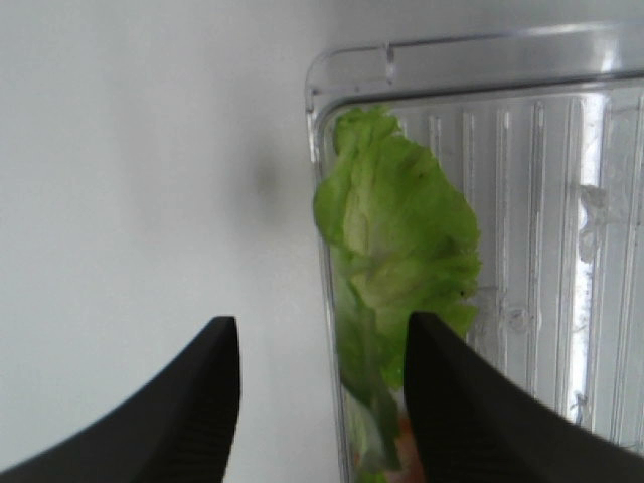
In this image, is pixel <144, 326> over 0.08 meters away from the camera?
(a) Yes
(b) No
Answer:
a
